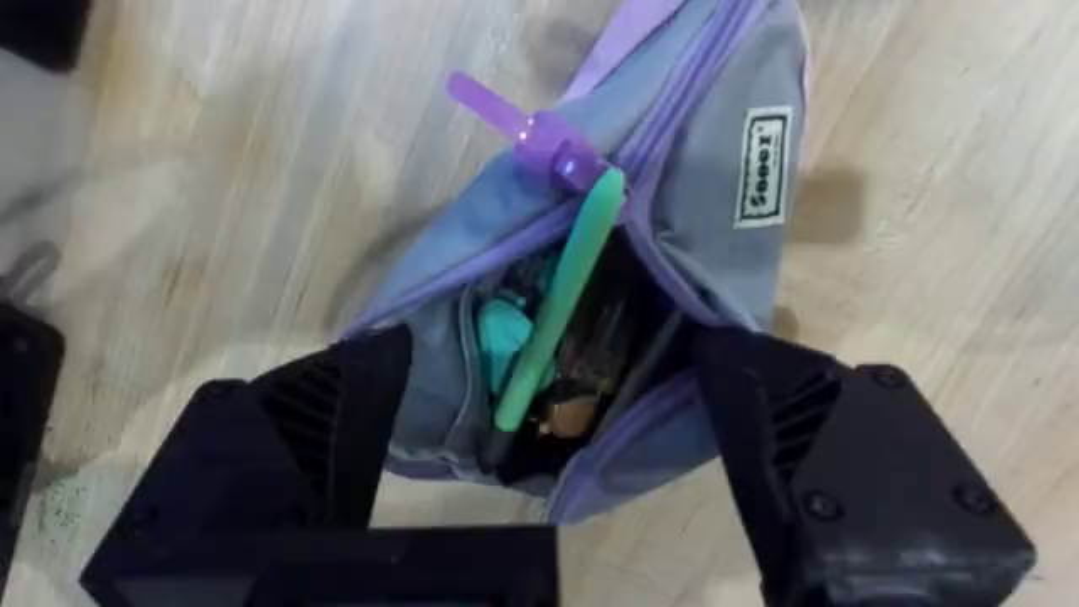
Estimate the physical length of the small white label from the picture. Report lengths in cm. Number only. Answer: 3.8
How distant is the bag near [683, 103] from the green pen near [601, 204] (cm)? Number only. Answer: 4.7
